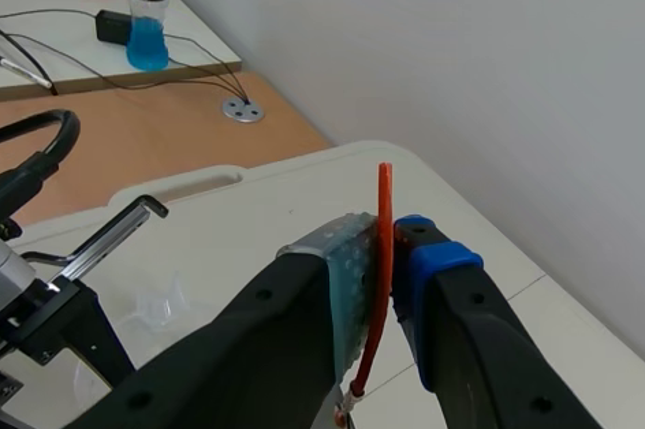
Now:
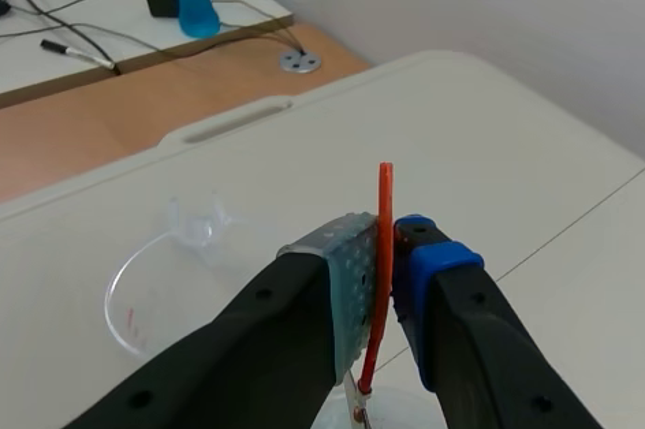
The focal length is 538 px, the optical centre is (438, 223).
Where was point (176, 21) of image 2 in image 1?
[124, 49]
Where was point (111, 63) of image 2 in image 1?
[48, 82]
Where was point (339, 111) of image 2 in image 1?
[286, 190]
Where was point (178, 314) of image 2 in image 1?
hidden
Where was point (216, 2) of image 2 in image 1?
[167, 36]
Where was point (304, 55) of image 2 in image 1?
[247, 104]
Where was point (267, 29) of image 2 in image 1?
[214, 72]
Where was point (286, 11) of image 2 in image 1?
[235, 57]
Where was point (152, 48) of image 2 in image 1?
[94, 73]
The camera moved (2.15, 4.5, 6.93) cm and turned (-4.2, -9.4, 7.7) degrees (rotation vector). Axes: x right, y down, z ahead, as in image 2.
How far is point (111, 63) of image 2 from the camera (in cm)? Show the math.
Same point in image 1: (48, 82)
Lens distortion: too large to triangulate
Depth ≈ 85.5 cm
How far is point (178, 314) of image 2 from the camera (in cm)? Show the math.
Same point in image 1: hidden, so can't triangulate
Depth ≈ 34.2 cm
